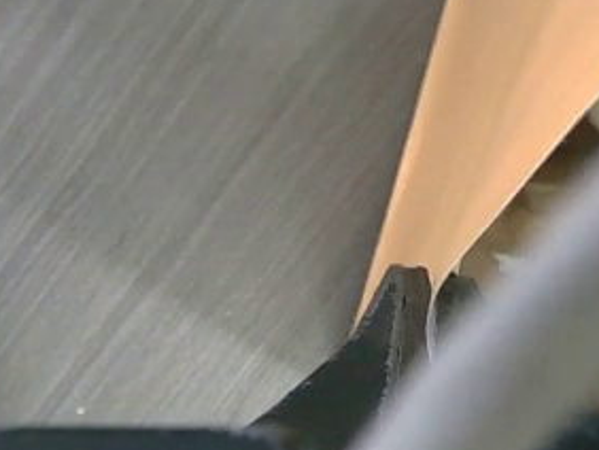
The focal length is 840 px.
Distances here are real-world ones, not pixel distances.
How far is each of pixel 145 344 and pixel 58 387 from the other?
40 mm

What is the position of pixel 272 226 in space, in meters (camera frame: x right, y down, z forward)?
(-0.010, 0.000, 0.370)

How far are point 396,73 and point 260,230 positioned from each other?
0.090m

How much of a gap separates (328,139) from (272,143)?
2.3cm

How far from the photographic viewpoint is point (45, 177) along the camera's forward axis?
0.362 metres

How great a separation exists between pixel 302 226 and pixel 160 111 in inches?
3.01

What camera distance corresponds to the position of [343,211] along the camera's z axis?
0.370 meters

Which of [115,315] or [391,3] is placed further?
[115,315]

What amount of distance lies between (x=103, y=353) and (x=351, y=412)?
312 millimetres

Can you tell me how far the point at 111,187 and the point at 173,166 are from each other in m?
0.026

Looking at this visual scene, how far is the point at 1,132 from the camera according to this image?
35.7 cm

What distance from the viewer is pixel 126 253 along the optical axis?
14.60 inches

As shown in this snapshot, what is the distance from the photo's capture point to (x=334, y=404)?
87mm

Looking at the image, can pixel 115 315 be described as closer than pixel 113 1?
No

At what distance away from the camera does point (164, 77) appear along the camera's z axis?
0.353m

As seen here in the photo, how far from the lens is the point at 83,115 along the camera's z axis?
35.6 centimetres

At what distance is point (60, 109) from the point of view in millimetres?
355

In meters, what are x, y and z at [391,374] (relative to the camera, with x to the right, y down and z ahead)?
(0.011, 0.017, 0.095)

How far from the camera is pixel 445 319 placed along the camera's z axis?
0.114m

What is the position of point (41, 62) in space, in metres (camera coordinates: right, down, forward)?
(-0.101, -0.065, 0.350)
